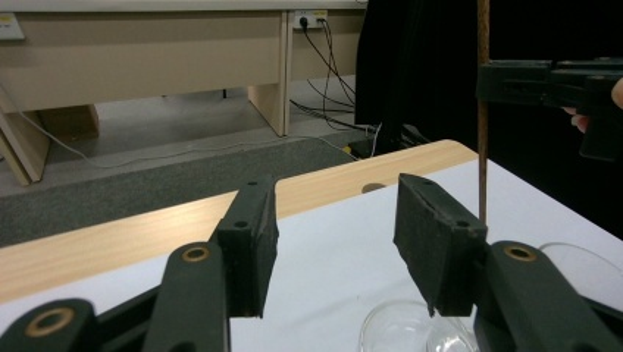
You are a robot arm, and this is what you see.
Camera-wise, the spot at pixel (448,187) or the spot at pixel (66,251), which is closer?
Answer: The spot at pixel (66,251)
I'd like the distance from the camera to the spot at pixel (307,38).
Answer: About 1585 millimetres
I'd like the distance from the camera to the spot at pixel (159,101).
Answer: About 2125 millimetres
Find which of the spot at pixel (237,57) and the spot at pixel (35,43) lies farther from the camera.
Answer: The spot at pixel (237,57)
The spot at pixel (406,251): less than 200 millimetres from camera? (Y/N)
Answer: Y
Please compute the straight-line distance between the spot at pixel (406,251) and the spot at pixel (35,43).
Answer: About 1523 millimetres
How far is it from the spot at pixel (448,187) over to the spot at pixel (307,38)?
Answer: About 1334 millimetres
